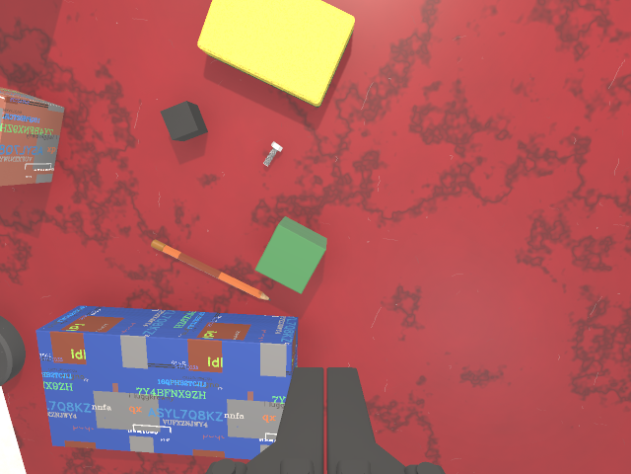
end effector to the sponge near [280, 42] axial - 9 inches
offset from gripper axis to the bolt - left by 2 inches, up by 3 inches
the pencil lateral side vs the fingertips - left
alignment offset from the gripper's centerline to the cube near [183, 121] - left by 5 inches, up by 4 inches
